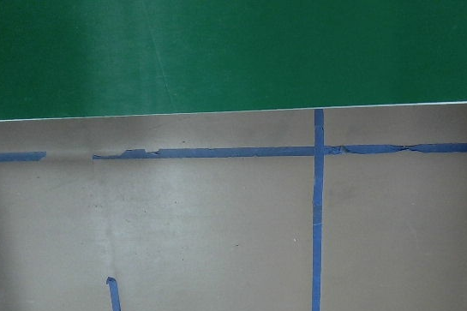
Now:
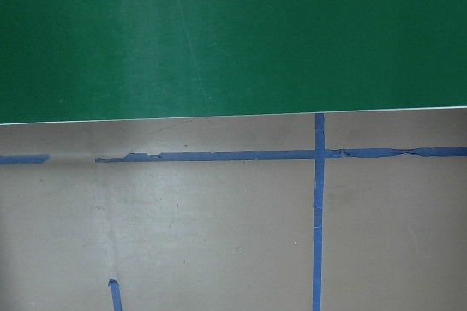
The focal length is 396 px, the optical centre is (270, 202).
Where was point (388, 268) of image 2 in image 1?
[388, 265]
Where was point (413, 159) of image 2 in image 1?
[413, 156]
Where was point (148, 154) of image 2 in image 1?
[146, 151]
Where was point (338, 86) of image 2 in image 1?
[338, 81]
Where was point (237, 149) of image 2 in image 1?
[236, 146]
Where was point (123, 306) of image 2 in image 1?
[122, 304]
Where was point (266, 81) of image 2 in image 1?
[264, 77]
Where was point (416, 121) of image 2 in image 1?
[416, 117]
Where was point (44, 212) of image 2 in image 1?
[41, 210]
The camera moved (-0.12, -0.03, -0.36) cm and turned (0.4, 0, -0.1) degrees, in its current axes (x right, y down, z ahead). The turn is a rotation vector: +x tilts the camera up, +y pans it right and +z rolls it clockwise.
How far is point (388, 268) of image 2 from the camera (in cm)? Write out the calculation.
In image 1: (388, 265)
Lens distortion: small
With the camera's turn undone = (388, 265) rotated by (-0.4, 0, 0.1) degrees = (388, 268)
Disparity in x = 388 - 388 = 0 px, too small to triangulate
Depth ~ 46.9 cm
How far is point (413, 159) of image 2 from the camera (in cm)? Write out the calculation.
In image 1: (413, 156)
Lens distortion: small
With the camera's turn undone = (413, 156) rotated by (-0.4, 0, 0.1) degrees = (413, 159)
Disparity in x = 413 - 413 = 0 px, too small to triangulate
Depth ~ 43.4 cm
